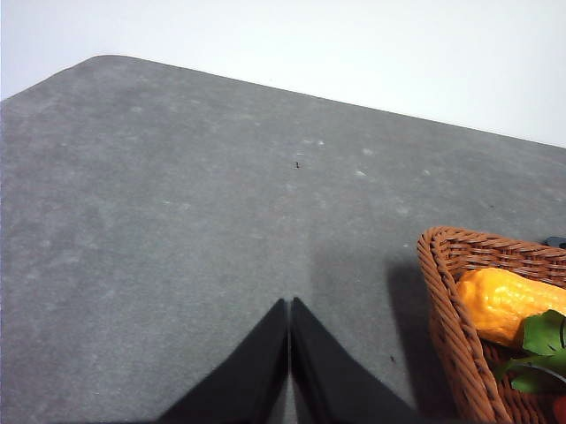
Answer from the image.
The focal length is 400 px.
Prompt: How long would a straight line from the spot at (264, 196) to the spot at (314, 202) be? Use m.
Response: Around 0.052 m, point to point.

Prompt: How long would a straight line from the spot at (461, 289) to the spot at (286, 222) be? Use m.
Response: Around 0.167 m, point to point.

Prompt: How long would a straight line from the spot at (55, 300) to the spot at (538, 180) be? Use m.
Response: Around 0.624 m, point to point.

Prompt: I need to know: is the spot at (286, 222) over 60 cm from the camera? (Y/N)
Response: N

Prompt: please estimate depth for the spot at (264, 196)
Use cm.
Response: 40.9 cm or so.

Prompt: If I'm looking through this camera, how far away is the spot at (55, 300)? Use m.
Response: It's roughly 0.254 m from the lens.

